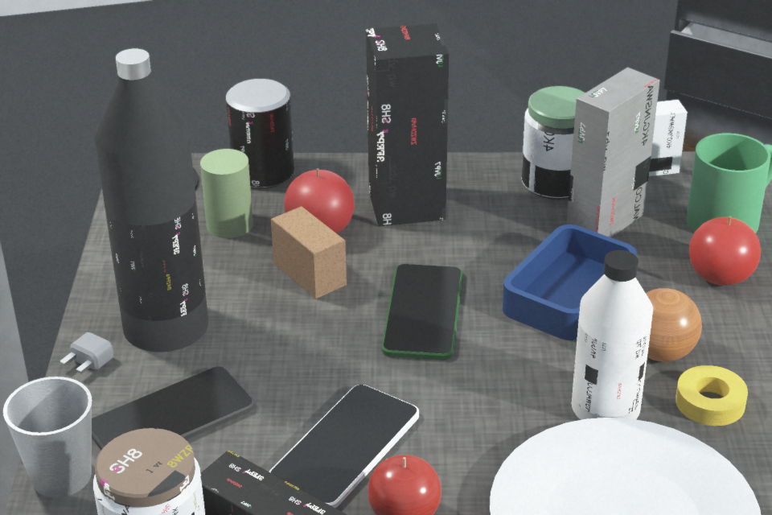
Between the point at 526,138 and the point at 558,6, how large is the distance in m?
2.609

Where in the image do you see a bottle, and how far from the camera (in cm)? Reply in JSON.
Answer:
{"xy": [151, 211], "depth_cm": 136.2}

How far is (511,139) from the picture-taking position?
358.7cm

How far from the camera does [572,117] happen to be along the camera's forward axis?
161.5 cm

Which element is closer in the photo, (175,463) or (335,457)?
(175,463)

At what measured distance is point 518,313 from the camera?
149.1cm

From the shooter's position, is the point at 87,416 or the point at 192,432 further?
the point at 192,432

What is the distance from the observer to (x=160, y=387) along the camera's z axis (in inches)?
55.82

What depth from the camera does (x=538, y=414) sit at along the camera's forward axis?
138.1 cm

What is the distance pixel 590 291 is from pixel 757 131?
1951mm

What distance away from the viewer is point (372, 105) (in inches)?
62.12

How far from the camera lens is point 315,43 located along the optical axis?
4.006 meters

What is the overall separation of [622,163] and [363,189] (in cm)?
31.4

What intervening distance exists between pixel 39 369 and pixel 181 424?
1609 mm

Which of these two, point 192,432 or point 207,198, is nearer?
point 192,432

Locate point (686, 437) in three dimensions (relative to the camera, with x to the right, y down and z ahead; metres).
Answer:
(0.276, 0.165, 1.331)

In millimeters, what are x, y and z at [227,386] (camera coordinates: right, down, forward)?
(-153, 125, 1405)

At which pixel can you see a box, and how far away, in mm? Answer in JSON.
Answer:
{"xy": [407, 123], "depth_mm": 1564}

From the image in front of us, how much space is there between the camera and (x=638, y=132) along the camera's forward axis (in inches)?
61.55
